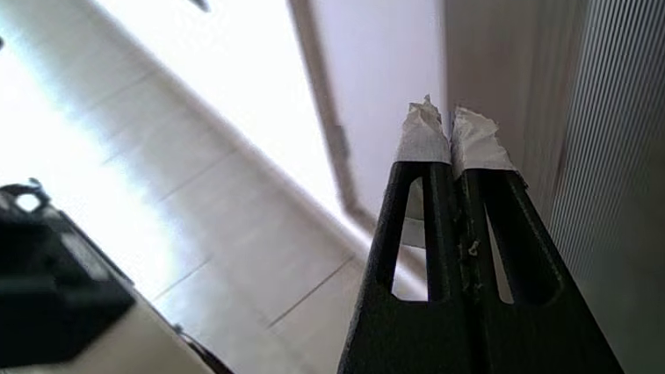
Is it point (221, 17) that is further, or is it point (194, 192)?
point (194, 192)

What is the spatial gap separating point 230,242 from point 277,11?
886mm

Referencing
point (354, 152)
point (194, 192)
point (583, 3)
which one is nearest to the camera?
point (583, 3)

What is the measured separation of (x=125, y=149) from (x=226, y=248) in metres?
0.647

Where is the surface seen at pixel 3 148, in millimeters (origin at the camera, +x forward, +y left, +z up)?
(2293, 1225, 150)

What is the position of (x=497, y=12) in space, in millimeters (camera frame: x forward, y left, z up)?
(605, -184, 194)

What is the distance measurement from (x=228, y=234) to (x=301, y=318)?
0.381m

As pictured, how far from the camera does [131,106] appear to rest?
226.4cm

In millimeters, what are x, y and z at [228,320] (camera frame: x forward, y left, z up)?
(1598, 270, -355)

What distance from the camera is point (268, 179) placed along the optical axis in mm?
1854

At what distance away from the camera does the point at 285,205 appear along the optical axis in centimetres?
178.6

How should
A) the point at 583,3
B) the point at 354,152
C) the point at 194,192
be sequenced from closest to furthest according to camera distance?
the point at 583,3 → the point at 354,152 → the point at 194,192

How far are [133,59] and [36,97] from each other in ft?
1.339

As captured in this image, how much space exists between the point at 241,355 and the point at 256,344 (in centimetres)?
4.5

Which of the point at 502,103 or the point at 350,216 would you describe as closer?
the point at 502,103

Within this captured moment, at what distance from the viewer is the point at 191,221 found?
184.1 cm

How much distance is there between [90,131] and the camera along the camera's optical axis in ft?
7.337

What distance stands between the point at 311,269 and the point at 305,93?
2.037 feet

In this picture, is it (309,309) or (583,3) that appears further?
(309,309)

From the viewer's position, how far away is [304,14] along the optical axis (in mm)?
1022

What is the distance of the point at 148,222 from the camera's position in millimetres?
1887

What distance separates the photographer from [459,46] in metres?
0.700

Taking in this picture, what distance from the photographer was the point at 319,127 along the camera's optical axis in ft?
4.041
